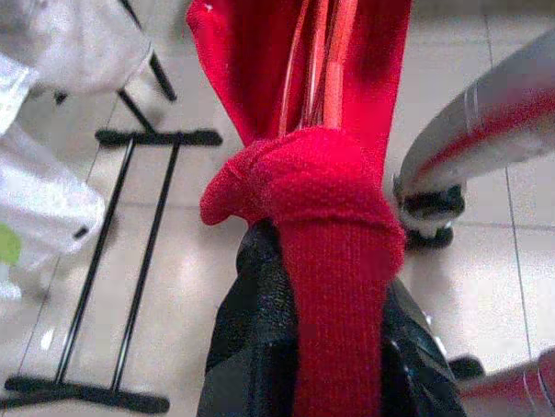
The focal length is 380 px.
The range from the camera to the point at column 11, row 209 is 0.568 meters.
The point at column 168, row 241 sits 0.900 meters from the camera.
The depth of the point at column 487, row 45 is 1.009 meters.
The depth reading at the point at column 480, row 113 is 0.363 meters.
